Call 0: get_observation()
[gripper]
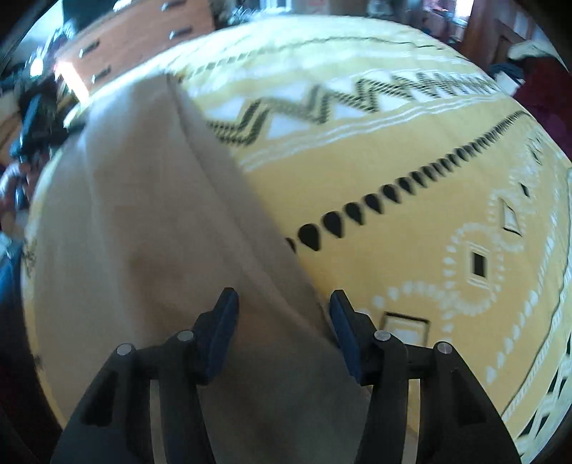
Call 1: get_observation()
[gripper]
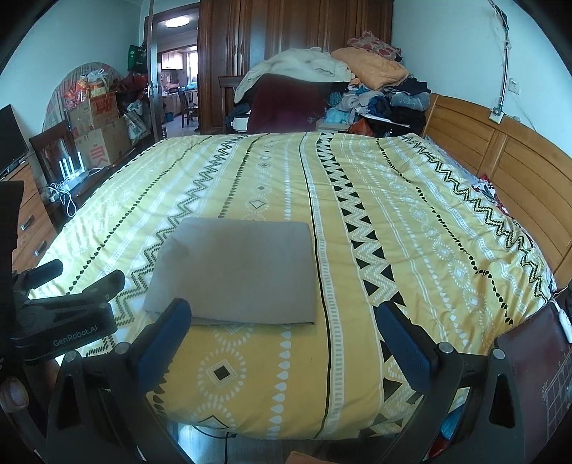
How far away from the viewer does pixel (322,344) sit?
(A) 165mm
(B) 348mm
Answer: B
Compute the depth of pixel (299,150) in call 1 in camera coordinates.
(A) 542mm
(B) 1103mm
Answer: B
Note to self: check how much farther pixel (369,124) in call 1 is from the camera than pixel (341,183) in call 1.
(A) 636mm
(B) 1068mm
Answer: A
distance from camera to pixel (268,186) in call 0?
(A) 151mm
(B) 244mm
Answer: A
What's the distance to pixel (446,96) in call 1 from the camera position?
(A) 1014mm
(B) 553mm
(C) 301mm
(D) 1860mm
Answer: A
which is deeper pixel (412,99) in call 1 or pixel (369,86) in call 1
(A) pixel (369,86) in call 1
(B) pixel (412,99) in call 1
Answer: A
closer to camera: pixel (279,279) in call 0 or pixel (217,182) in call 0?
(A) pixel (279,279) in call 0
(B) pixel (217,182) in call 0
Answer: A
